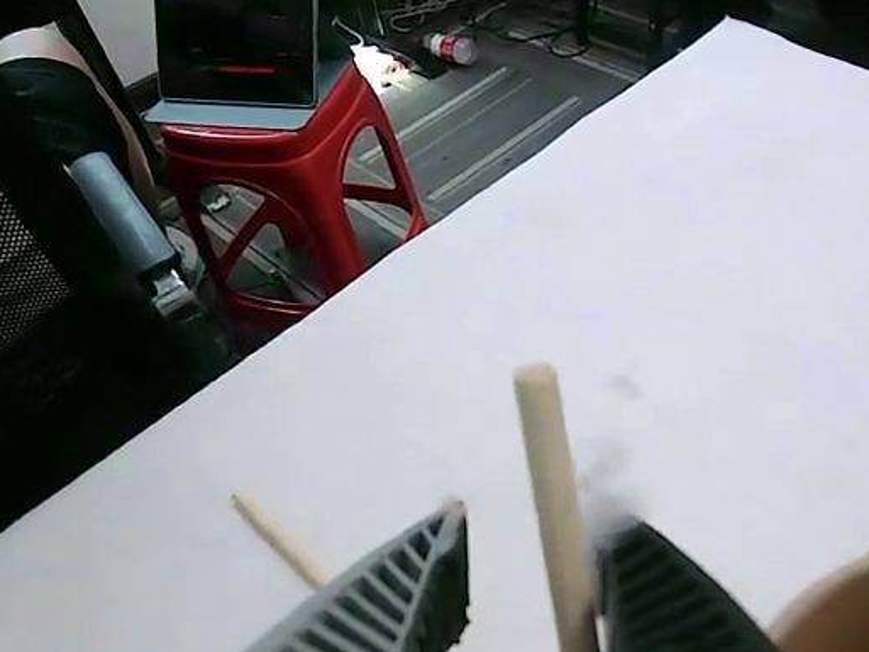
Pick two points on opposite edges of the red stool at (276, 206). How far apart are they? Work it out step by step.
True span: about 38.9 cm
Edge pixels: (193, 238), (402, 159)
Apparent span = sqrt((402 - 193)^2 + (238 - 159)^2) = 223 px
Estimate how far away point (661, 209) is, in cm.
44.2
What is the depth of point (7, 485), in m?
0.58
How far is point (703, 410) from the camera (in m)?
0.35
